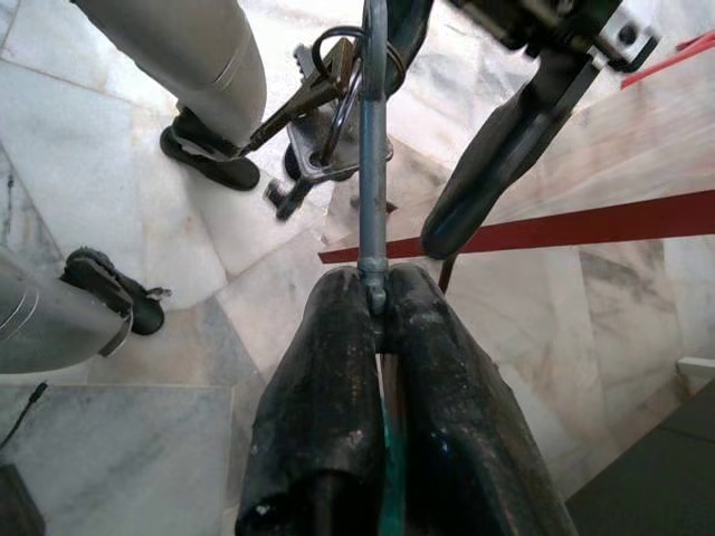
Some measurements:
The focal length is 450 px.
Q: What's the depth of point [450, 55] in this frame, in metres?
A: Roughly 1.044 metres from the viewpoint.
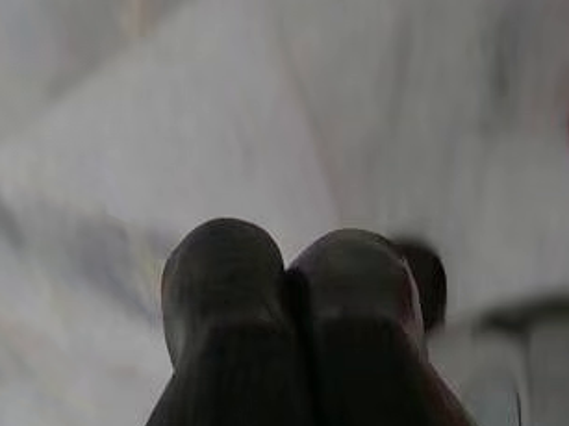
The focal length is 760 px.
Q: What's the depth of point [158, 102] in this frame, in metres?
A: Roughly 0.614 metres from the viewpoint.
